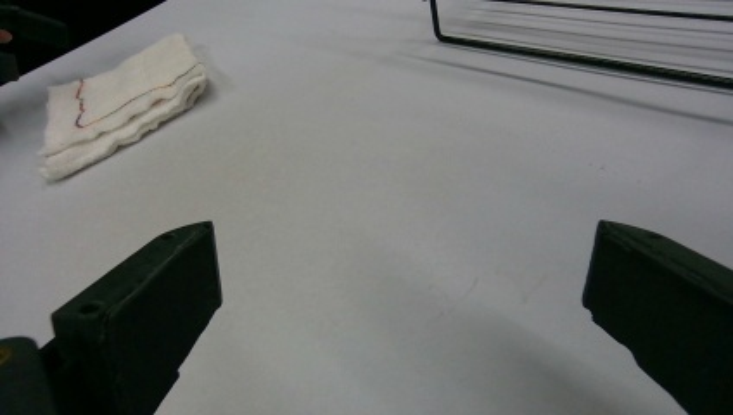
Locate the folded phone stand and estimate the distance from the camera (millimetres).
I can't tell, because I don't see any folded phone stand.
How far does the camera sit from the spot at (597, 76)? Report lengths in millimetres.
It's roughly 207 millimetres from the lens.
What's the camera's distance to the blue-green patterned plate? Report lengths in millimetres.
No blue-green patterned plate in view, so I can't say.
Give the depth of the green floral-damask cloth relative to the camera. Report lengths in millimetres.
I don't see any green floral-damask cloth in this image.
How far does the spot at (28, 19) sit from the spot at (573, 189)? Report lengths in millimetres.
Somewhere around 497 millimetres.
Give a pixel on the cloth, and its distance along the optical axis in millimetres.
(121, 104), 307 millimetres
